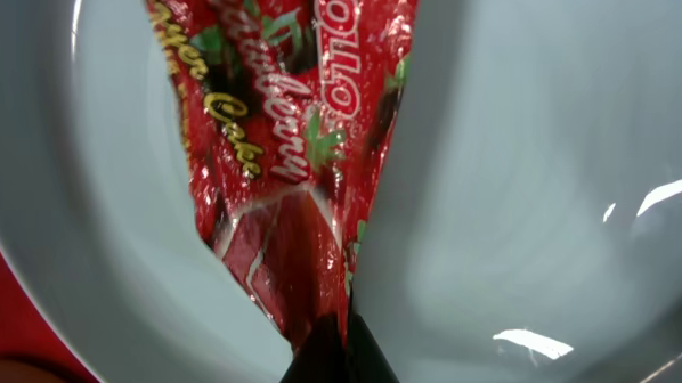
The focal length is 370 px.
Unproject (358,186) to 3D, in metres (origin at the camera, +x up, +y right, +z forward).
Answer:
(0.001, 0.004, 0.078)

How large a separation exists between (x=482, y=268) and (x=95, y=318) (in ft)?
0.337

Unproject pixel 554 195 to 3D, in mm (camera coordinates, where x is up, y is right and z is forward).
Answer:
(-1, 46, 79)

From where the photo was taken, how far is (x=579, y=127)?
75mm

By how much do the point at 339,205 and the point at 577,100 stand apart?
2.07 inches

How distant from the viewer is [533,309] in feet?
0.286

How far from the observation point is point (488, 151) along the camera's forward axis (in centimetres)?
8.0

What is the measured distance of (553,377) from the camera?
0.089m

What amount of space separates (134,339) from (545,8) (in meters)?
0.128

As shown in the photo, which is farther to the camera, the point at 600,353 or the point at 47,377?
the point at 47,377

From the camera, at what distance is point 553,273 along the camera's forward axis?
84 mm

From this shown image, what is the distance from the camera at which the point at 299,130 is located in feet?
0.250

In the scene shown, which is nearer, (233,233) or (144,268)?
(233,233)

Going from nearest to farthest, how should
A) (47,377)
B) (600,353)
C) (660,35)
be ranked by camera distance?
(660,35) → (600,353) → (47,377)

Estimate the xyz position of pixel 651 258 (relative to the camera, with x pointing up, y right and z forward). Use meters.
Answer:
(-0.014, 0.066, 0.078)

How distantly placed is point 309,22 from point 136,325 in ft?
0.309

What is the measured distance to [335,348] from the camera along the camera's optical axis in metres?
0.076

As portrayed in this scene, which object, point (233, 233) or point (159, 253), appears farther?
point (159, 253)

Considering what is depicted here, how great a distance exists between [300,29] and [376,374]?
0.210 feet

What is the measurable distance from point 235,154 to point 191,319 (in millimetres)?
59

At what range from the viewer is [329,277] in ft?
0.271

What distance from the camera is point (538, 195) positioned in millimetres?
80

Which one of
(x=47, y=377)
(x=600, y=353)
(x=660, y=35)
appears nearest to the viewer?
(x=660, y=35)
